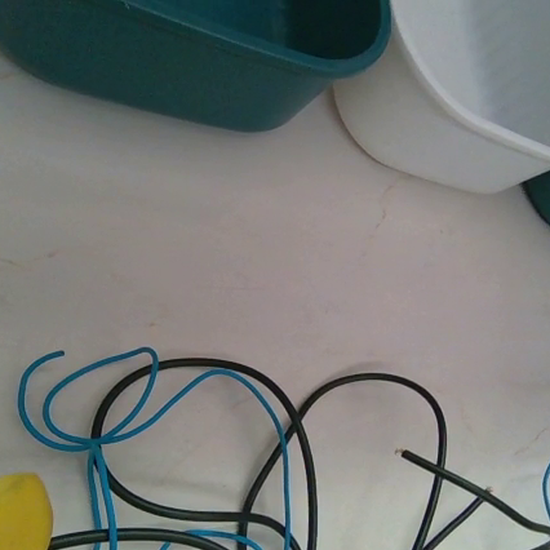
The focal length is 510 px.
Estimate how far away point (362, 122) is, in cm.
25.9
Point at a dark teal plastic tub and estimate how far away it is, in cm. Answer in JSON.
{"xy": [239, 65], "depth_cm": 18.1}
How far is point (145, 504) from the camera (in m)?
0.17
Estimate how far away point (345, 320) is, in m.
0.24
